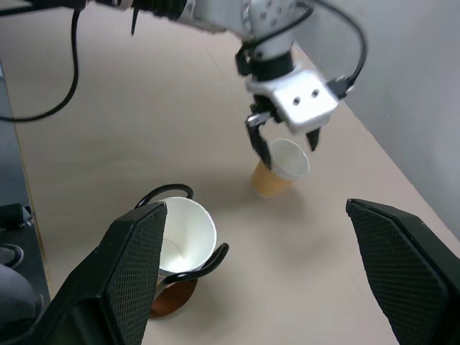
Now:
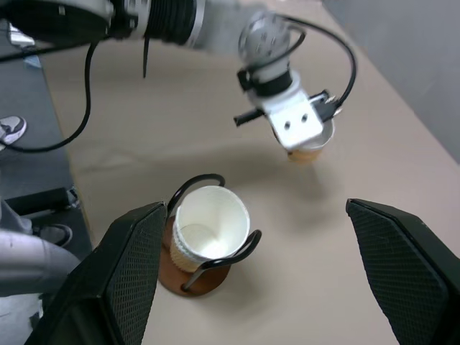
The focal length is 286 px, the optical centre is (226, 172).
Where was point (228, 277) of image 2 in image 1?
[193, 296]
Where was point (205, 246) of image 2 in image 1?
[171, 263]
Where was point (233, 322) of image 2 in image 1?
[197, 344]
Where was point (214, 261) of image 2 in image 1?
[178, 274]
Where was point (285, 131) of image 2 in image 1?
moved
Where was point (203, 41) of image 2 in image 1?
moved
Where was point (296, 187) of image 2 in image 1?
[264, 205]
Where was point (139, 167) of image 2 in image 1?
[104, 178]
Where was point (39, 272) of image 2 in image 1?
out of view
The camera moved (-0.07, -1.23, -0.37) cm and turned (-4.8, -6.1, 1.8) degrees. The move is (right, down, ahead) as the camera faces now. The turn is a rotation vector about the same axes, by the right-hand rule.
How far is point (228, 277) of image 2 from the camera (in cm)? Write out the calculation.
Match in image 1: (193, 296)
Lens distortion: small
With the camera's turn undone = (193, 296) rotated by (4.8, 6.1, -1.8) degrees = (228, 268)
Disparity in y = 268 - 277 = -9 px, too small to triangulate
Depth: about 35.6 cm
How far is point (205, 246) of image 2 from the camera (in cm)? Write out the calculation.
Match in image 1: (171, 263)
Lens distortion: small
With the camera's turn undone = (171, 263) rotated by (4.8, 6.1, -1.8) degrees = (205, 237)
Disparity in y = 237 - 246 = -9 px, too small to triangulate
Depth: about 35.5 cm
